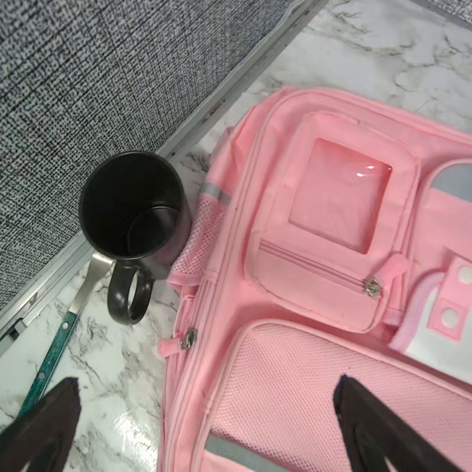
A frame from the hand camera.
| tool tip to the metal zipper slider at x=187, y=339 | 9.4 centimeters. |
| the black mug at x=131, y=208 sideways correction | Left by 6.4 centimeters. |
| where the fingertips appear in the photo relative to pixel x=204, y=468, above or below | Above. |
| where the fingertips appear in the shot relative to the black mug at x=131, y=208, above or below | Below. |
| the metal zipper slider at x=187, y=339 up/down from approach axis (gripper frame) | Down by 5.7 centimeters. |
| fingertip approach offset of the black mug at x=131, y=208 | 17.7 centimeters. |
